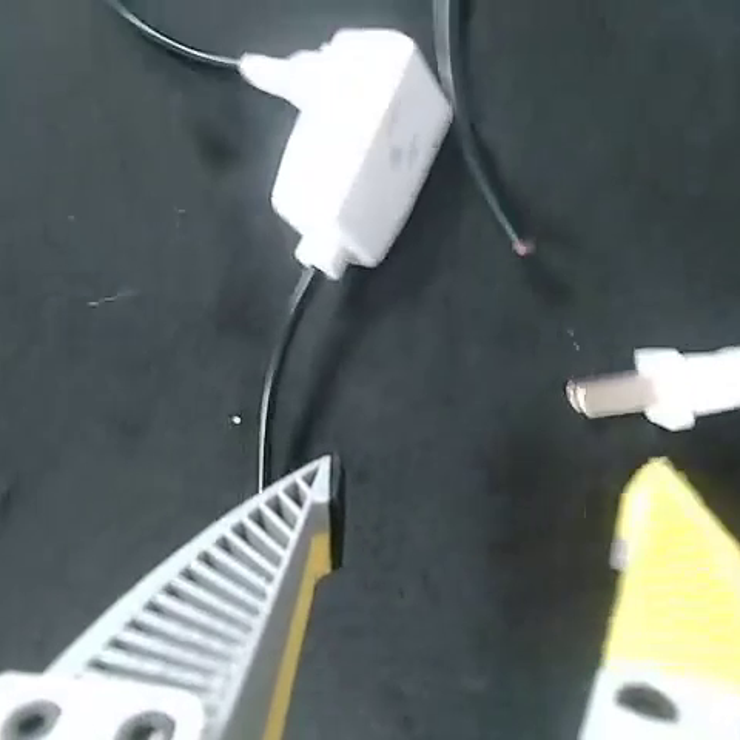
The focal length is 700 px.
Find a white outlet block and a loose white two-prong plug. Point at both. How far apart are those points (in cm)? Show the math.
White outlet block: at (359, 147), depth ≈ 16.2 cm
Loose white two-prong plug: at (728, 384), depth ≈ 14.0 cm
Difference in the image plane ≈ 9.1 cm
Depth difference = 16.2 − 14.0 = 2.2 cm
Straight-line distance = √(difference in the image plane² + depth difference²) = √(9.1² + 2.2²) = 9.4 cm
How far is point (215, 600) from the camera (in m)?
0.092
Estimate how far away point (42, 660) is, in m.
0.185
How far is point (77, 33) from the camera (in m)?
0.243
